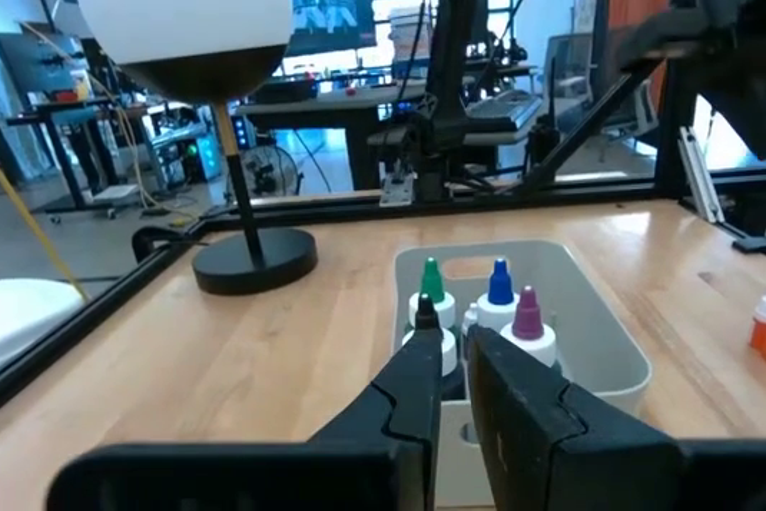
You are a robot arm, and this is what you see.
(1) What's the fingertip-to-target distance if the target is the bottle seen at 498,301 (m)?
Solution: The bottle seen at 498,301 sits 0.162 m from the gripper's fingertips.
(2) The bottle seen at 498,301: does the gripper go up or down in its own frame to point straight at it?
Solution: For pointing at the bottle seen at 498,301, the required vertical shift in gripper coordinates is down.
